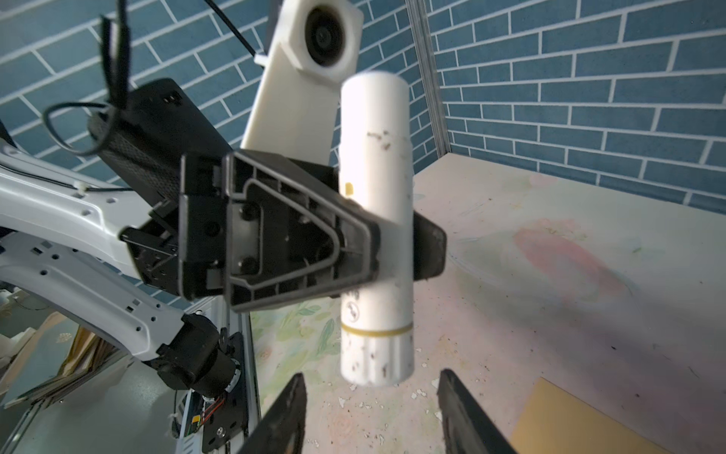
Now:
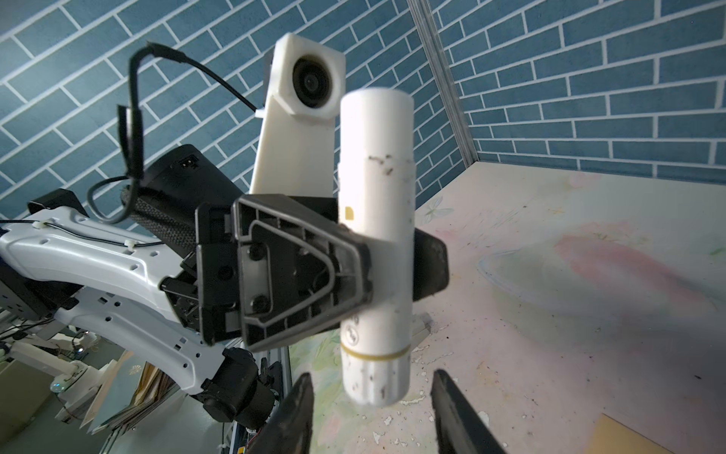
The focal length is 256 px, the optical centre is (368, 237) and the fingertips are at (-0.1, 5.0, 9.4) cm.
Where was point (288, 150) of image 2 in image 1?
[289, 107]
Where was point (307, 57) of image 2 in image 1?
[324, 7]
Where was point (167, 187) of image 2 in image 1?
[145, 123]
